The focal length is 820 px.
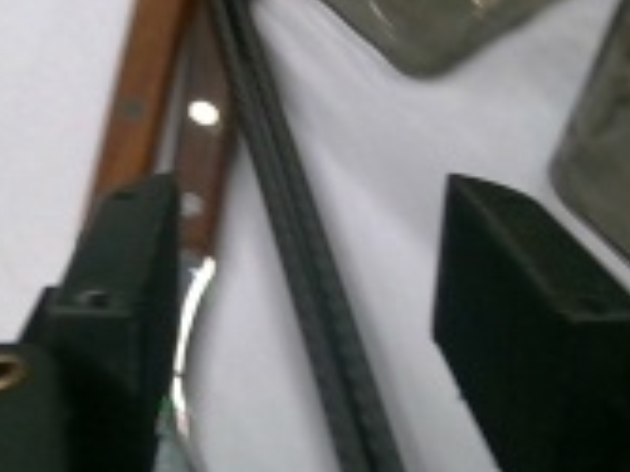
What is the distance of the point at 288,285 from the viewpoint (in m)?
0.182

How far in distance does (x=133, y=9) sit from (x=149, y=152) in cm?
4.7

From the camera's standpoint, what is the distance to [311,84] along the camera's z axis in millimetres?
215

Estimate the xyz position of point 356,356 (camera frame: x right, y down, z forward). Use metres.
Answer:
(0.008, 0.024, 0.167)

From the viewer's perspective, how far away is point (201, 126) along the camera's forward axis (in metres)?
0.195

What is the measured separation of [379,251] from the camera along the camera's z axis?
0.623 feet

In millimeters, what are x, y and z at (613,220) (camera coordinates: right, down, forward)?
(63, -4, 184)

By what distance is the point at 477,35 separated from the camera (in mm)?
212

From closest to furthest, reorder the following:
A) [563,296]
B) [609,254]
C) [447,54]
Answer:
[563,296], [609,254], [447,54]

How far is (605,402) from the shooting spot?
76mm

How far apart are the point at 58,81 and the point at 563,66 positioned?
0.440ft

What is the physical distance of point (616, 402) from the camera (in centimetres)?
7.6

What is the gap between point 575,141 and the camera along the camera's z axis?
18.0cm

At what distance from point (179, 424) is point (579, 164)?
0.331 ft

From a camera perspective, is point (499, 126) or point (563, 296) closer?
point (563, 296)

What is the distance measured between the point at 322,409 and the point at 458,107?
8.5cm

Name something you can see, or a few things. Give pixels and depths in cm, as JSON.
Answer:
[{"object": "black chopsticks", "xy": [318, 292], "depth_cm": 17.5}]

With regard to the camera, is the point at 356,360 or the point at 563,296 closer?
the point at 563,296
